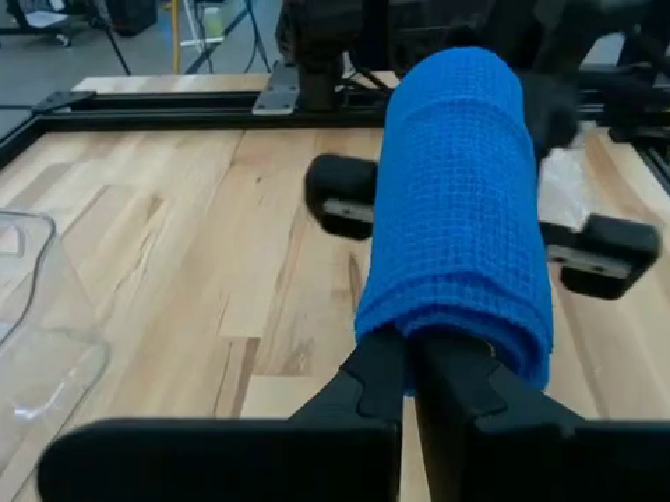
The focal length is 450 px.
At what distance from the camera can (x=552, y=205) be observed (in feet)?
1.39

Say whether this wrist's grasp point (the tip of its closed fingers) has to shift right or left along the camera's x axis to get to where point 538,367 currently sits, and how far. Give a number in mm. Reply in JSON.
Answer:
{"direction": "right", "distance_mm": 25}

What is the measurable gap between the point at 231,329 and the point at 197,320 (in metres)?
0.03

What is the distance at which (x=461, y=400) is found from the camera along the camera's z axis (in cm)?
6.3

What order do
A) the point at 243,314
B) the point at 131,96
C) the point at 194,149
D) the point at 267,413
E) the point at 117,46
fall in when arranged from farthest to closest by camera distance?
the point at 117,46, the point at 131,96, the point at 194,149, the point at 243,314, the point at 267,413

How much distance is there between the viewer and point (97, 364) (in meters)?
0.33

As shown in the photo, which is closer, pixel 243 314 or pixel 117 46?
pixel 243 314

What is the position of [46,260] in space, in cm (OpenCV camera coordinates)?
(-16.5, 0.5, 26.9)

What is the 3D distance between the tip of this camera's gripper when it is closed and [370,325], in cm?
1.7

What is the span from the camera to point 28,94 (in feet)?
9.58

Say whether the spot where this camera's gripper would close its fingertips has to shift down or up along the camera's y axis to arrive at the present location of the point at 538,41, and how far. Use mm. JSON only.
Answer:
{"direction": "up", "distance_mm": 129}

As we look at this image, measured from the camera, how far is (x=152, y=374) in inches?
12.69

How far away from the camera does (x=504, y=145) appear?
0.12 metres

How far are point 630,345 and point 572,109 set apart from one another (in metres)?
0.20

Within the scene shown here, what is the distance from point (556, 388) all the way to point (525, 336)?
9.19 inches

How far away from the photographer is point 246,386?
1.009 feet

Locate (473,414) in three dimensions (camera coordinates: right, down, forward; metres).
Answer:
(0.019, 0.022, 0.059)

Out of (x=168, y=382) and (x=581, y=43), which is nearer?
(x=581, y=43)

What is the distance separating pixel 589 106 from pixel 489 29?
1.237 ft

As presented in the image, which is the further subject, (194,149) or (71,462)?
(194,149)

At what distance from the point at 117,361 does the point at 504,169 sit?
0.31m

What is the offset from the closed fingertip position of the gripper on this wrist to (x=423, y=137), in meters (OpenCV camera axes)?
(0.006, -0.050, 0.011)

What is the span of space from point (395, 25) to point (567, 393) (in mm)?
275

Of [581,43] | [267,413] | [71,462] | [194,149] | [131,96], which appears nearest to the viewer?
[71,462]

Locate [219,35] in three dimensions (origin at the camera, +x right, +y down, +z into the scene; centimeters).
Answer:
(-84.0, -158.2, 337.7)

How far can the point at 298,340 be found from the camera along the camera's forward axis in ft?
1.09

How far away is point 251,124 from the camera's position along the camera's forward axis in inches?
22.92
